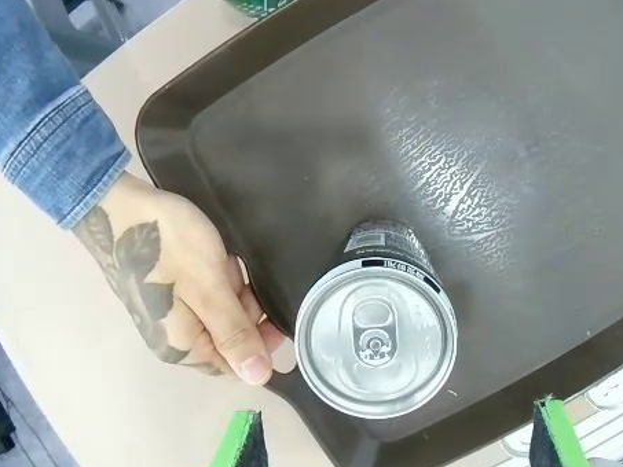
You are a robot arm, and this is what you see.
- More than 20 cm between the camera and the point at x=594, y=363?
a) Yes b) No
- a) Yes
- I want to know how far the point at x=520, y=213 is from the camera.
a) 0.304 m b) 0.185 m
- a) 0.304 m
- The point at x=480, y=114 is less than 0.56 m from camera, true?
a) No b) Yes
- b) Yes
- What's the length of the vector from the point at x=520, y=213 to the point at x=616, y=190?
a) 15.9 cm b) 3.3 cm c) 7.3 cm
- c) 7.3 cm
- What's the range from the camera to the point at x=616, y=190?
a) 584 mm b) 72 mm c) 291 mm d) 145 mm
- c) 291 mm
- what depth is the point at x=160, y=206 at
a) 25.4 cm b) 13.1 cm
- a) 25.4 cm
